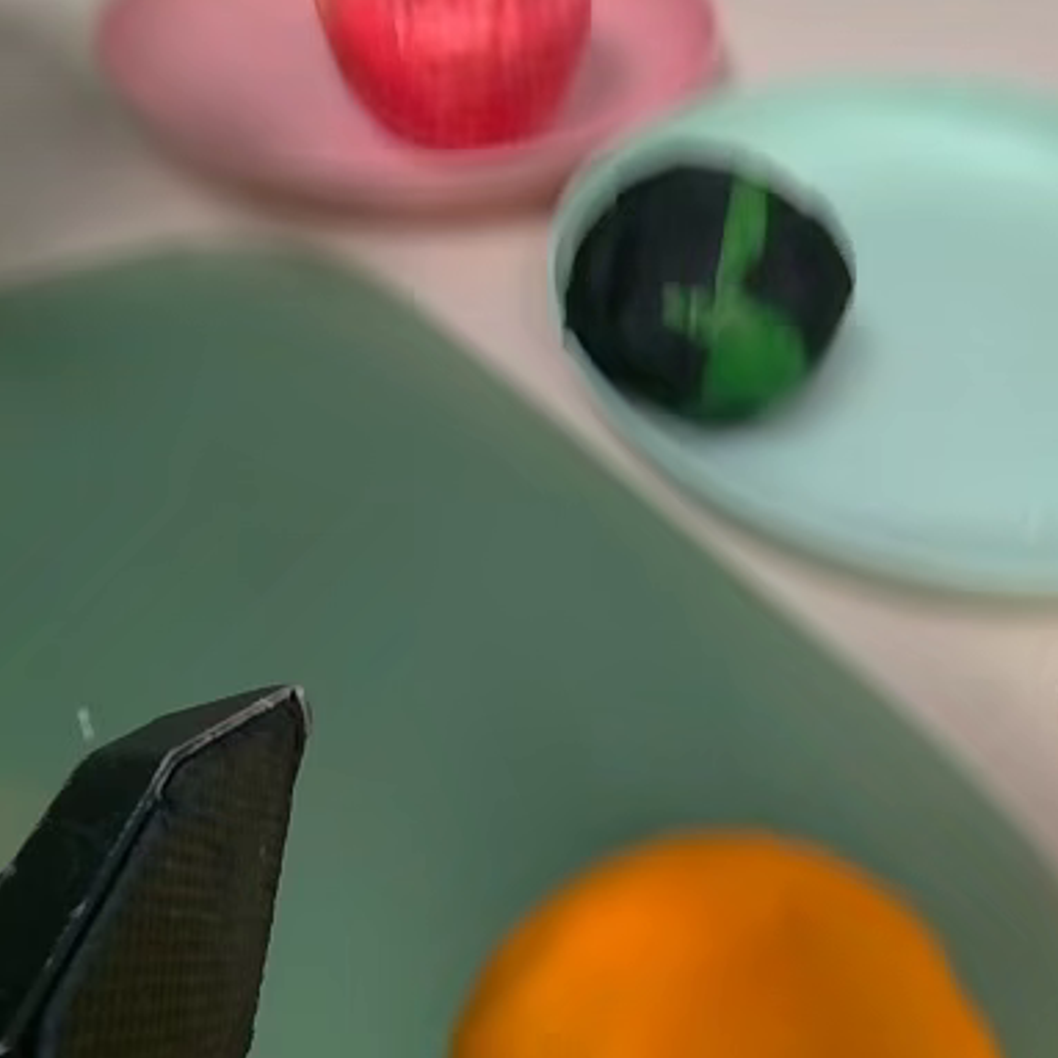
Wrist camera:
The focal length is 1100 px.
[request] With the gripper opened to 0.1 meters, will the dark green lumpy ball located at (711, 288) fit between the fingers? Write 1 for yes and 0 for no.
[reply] 1
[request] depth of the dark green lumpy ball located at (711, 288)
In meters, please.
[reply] 0.224 meters
